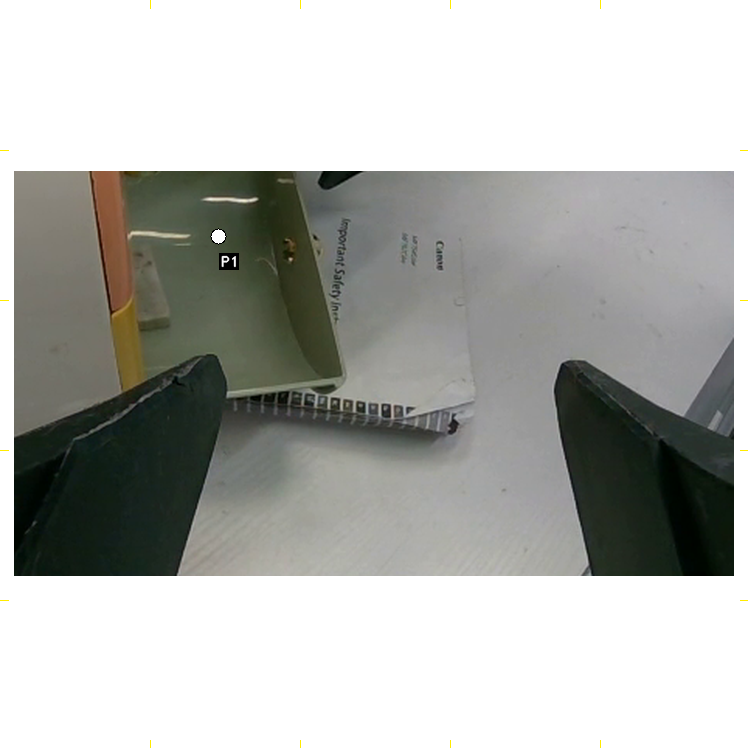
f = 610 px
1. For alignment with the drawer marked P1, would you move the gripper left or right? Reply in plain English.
That's left.
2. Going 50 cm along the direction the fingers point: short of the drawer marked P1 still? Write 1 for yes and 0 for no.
0
